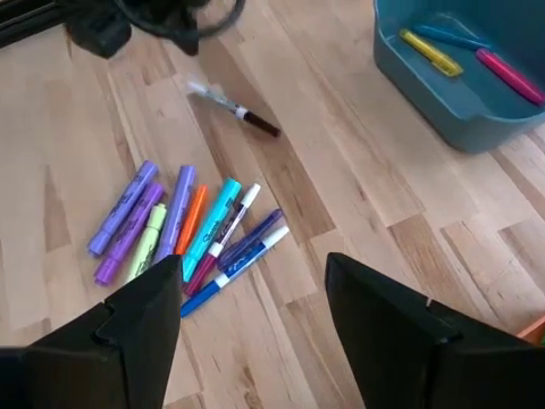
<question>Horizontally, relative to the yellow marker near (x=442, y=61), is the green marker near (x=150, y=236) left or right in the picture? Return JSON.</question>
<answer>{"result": "left"}</answer>
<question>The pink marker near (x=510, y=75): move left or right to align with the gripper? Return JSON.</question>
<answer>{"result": "left"}</answer>
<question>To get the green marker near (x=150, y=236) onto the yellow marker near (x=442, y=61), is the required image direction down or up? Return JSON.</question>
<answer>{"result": "up"}</answer>
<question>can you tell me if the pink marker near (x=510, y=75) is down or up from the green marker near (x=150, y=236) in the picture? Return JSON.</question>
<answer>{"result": "up"}</answer>
